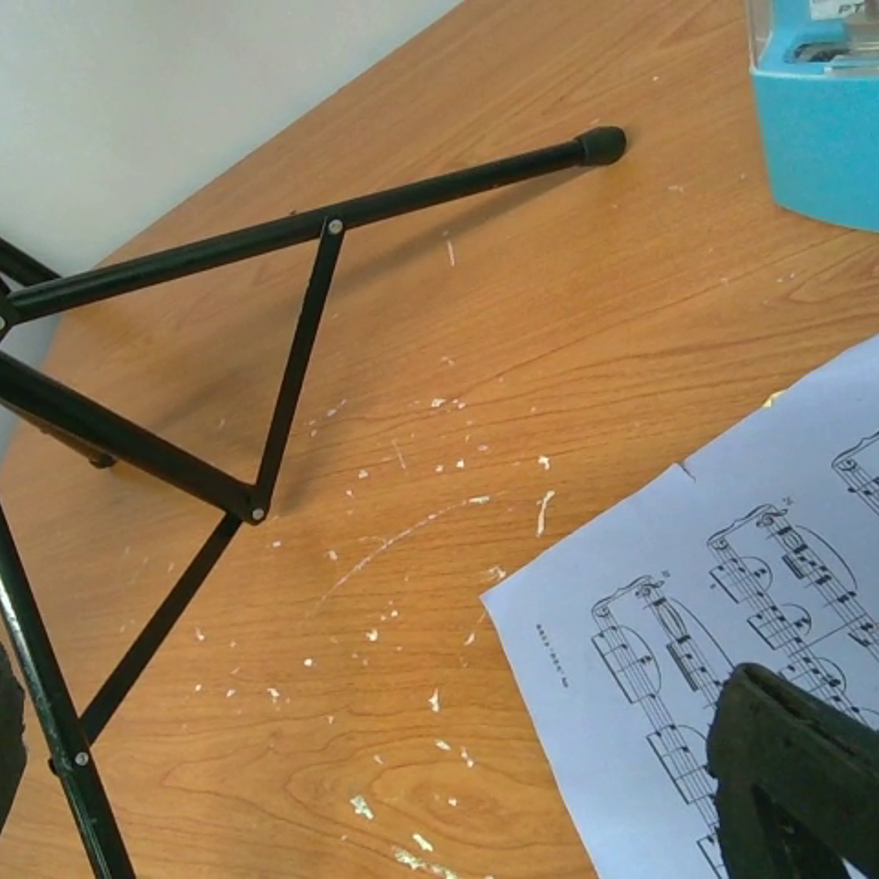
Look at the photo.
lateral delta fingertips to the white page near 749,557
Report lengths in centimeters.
12.6 centimeters right
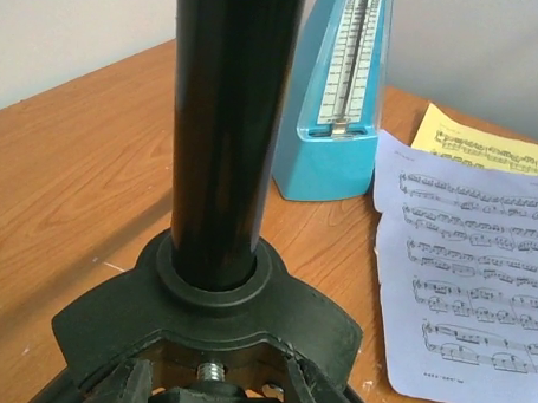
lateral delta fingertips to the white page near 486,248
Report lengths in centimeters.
24.6 centimeters right
